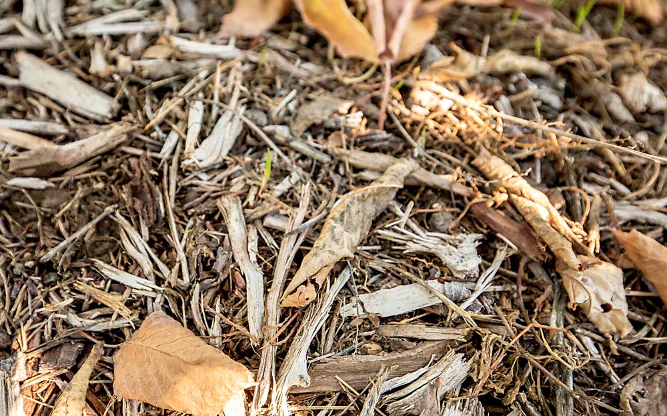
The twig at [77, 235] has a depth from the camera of 293 millimetres.
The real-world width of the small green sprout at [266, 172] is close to 3 millimetres.
